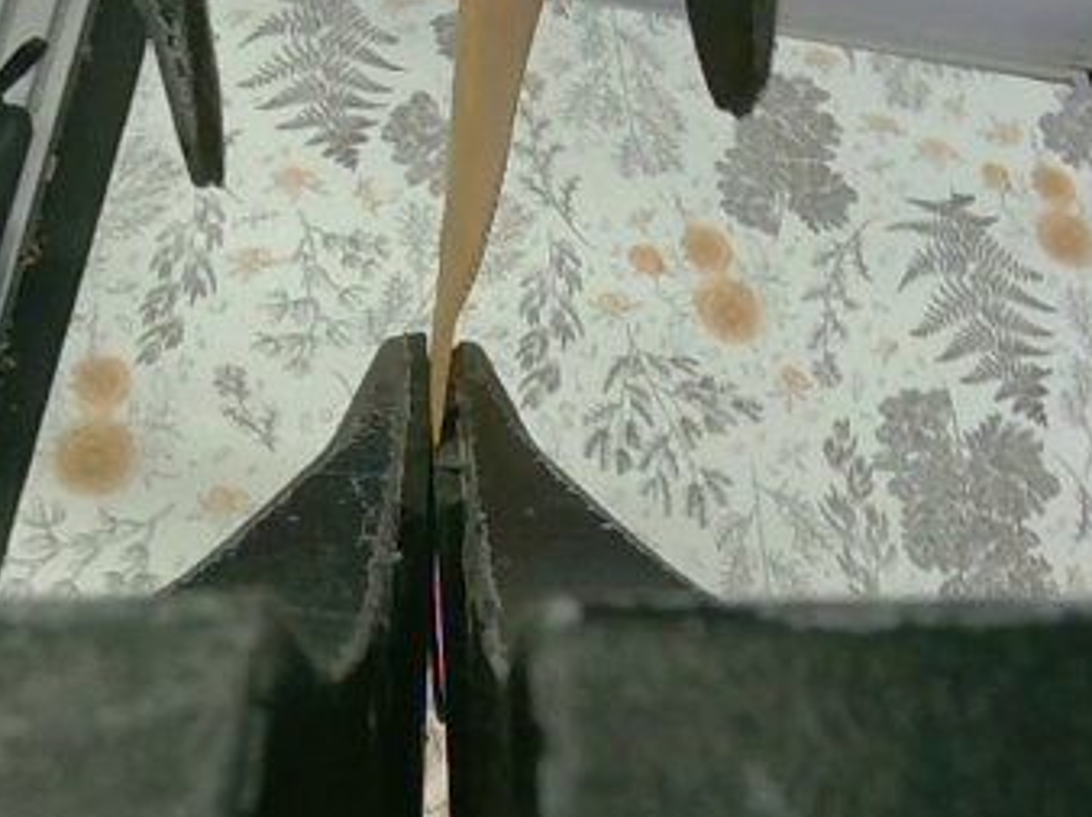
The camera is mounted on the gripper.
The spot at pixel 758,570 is 0.000m above the work surface.
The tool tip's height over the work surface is 0.473m.
